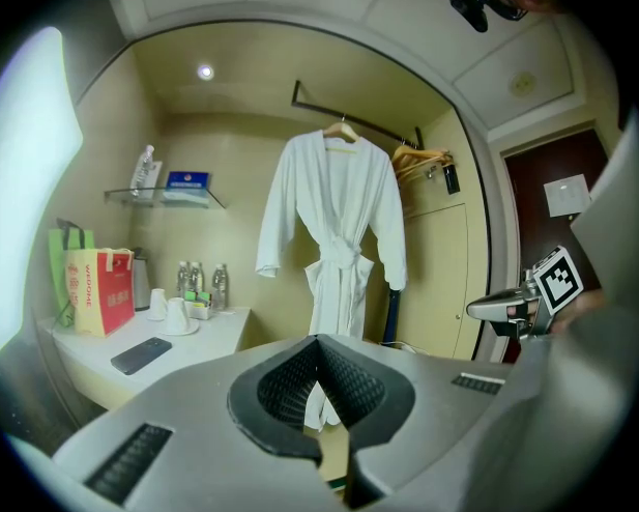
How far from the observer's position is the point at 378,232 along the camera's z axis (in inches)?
23.99

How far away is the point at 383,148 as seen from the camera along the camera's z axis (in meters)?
1.01

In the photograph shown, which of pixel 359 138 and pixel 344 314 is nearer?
pixel 344 314

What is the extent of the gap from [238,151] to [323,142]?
49.4cm

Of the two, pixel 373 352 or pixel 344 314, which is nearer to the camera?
pixel 373 352

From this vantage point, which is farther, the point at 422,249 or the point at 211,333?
the point at 422,249

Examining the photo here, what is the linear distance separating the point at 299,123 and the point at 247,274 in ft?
3.20

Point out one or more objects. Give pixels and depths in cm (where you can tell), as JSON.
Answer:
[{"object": "dark red door", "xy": [551, 231]}, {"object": "hanger", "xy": [341, 133]}, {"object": "dark rail", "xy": [359, 120], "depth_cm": 63.0}]

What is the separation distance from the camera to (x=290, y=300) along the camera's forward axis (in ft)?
2.60

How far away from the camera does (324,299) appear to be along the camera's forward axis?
20.89 inches

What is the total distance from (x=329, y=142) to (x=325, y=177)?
201 mm

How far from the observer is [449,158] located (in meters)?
0.52

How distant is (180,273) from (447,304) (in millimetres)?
1328

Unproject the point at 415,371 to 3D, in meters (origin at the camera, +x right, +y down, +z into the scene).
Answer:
(0.043, 0.051, 0.054)

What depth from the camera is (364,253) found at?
926 mm

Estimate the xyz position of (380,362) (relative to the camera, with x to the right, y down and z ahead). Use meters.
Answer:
(0.031, 0.054, 0.067)

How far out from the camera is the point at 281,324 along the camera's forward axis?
2.545 ft

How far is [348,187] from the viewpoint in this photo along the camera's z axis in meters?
0.60
